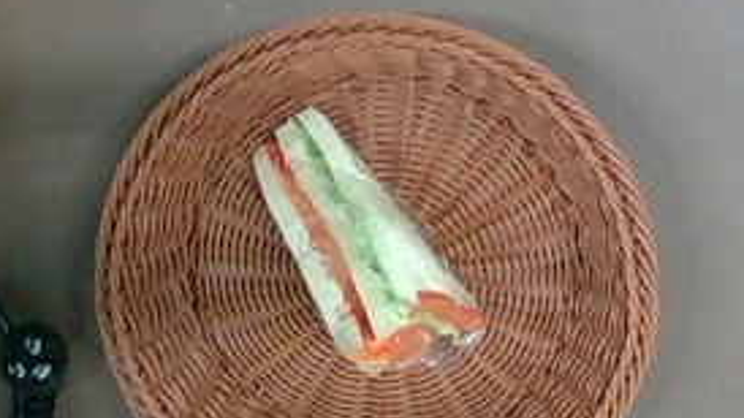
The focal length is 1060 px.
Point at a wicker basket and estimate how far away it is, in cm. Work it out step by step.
Pixel: (533, 340)
Opposite edges: (96, 282), (658, 282)
Apparent size = 658 - 96 = 562 px
True size ≈ 29.4 cm
Depth = focal length × true size / apparent size = 1060 × 29.4 / 562 = 55.5 cm
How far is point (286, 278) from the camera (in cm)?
59.1
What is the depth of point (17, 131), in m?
0.595
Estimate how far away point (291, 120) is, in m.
0.562
